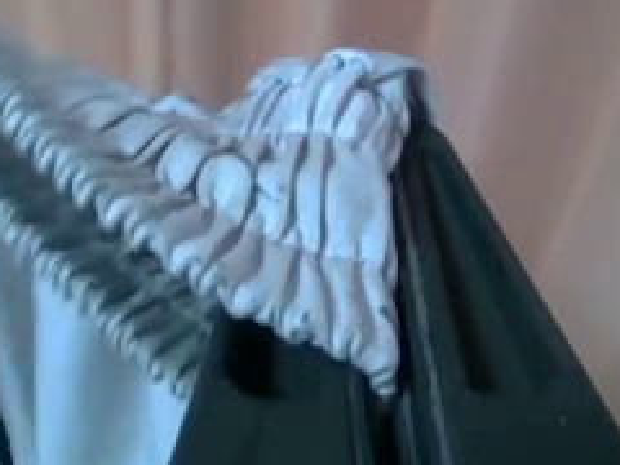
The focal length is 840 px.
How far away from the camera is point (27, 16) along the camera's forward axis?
1.05 metres

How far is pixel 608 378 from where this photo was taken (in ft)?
3.12

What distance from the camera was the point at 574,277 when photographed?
89.9cm

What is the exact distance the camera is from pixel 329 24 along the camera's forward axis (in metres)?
0.84

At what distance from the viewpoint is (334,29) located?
0.84m

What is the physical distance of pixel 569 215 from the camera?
86.2 cm

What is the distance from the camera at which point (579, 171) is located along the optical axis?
82.8cm

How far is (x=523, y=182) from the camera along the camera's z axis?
87.2cm
